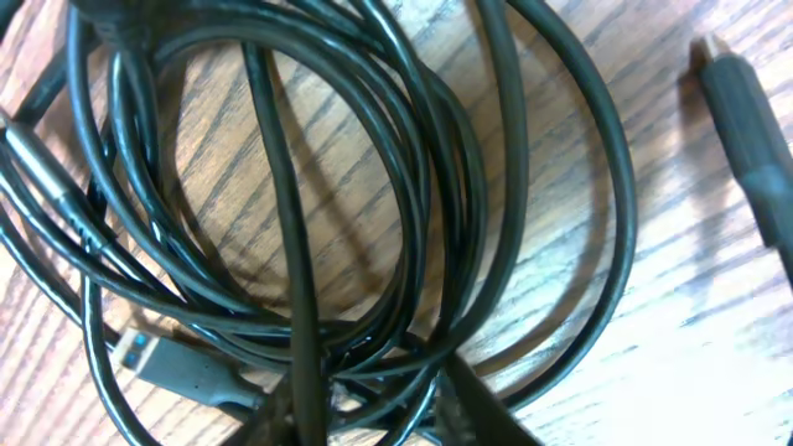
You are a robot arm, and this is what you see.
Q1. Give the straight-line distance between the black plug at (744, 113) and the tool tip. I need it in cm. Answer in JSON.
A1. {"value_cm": 8.8}

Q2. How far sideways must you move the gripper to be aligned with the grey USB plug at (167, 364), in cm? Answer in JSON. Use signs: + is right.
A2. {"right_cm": -7.2}

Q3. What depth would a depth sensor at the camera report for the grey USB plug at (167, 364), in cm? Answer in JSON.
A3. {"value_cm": 12.7}

